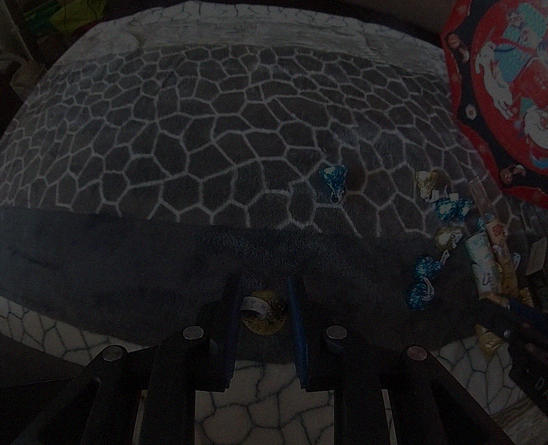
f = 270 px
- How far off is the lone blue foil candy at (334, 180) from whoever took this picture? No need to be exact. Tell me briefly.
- That's 8 in.
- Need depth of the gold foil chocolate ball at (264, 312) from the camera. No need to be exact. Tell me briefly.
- Its depth is about 4 in.
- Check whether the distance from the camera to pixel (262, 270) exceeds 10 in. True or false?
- False.
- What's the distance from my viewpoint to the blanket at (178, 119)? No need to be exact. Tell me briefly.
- 9 in from the camera.
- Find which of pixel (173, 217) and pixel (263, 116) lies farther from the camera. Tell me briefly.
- Pixel (263, 116) is further away.
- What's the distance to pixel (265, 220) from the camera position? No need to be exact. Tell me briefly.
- It's roughly 7 in from the lens.
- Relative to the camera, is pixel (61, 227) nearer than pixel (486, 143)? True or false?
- True.
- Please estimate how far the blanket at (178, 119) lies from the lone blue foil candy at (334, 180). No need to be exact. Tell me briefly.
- That's roughly 6 in.
